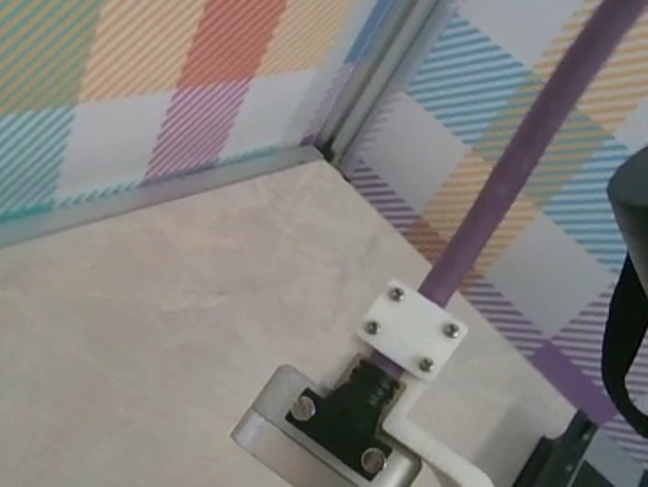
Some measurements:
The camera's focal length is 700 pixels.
Which one is deeper in the image, the spot at (282,224) or the spot at (381,365)?
A) the spot at (381,365)
B) the spot at (282,224)
B
Measure the spot at (80,376) to the spot at (282,224), straight line.
A) 5 cm
B) 25 cm
C) 11 cm
D) 54 cm
B
140 cm: is the spot at (581,197) farther than that from the camera?
A) Yes
B) No
B
Give me the range from the camera to the spot at (385,422).
A) 34 cm
B) 7 cm
C) 73 cm
D) 15 cm
D
I need to know: is the spot at (381,195) over 40 cm from the camera?
A) Yes
B) No
A
Compare the spot at (80,376) with the spot at (68,195): which one is closer to the camera?
A) the spot at (80,376)
B) the spot at (68,195)
A
Any idea how far the spot at (68,195) is from the spot at (381,365)?
A) 23 cm
B) 42 cm
B
How far are the spot at (581,197) and the spot at (381,195) from each other?
A) 10 cm
B) 20 cm
C) 5 cm
B
